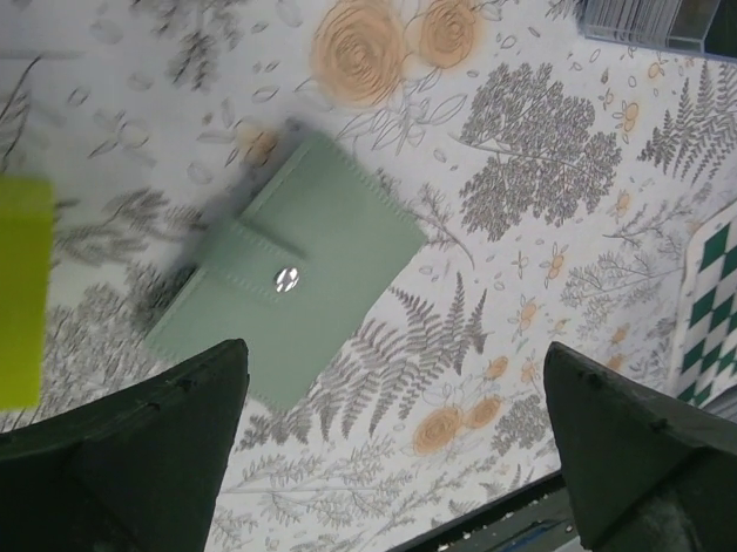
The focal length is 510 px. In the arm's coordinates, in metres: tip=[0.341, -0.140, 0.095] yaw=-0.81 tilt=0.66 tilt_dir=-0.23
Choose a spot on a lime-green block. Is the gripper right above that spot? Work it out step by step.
Lime-green block: at (4, 293)
Where the gripper would land: (301, 262)
Error right in the picture: about -0.090 m
Error up in the picture: about 0.022 m (measured in the arm's xy plane; from this camera angle, the point appears below the landing spot)
Picture right, in the arm's axes = (cos(yaw), sin(yaw)) = (cos(-0.81), sin(-0.81)) = (0.689, -0.724)
Picture up, in the arm's axes = (-sin(yaw), cos(yaw)) = (0.724, 0.689)
Move = error right * picture right + error up * picture up = -0.090 * (0.689, -0.724) + 0.022 * (0.724, 0.689) = (-0.046, 0.080) m
New position = tip + move = (0.341, -0.140) + (-0.046, 0.080) = (0.295, -0.060) m
Length of the move = sqrt((-0.046)^2 + 0.080^2) = 0.092 m
Lined up (within 0.02 m)? 0.092 >= 0.02, so no
